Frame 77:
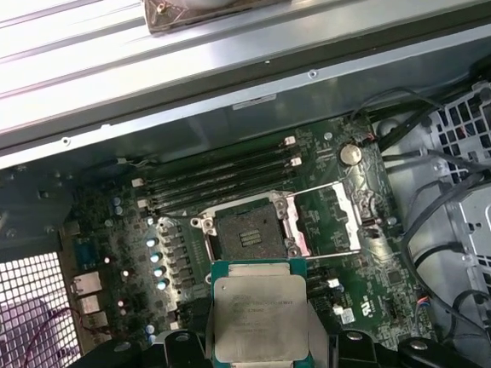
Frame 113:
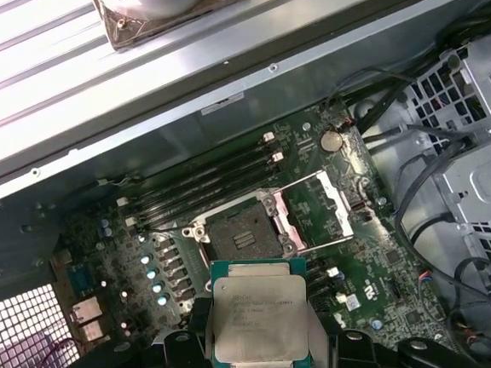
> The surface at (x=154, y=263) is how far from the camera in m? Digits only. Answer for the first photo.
0.322
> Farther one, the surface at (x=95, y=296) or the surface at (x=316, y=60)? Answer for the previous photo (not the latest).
surface at (x=95, y=296)
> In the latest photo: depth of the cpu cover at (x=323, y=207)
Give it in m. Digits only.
0.323
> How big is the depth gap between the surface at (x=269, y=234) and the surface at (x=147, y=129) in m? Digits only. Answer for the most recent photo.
0.138
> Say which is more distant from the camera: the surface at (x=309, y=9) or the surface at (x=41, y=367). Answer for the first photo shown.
surface at (x=309, y=9)
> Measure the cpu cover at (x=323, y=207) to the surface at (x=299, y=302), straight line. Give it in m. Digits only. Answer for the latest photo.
0.178
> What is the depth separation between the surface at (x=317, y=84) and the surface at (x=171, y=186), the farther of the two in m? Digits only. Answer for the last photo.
0.058
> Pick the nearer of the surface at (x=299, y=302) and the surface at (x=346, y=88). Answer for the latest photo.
surface at (x=299, y=302)
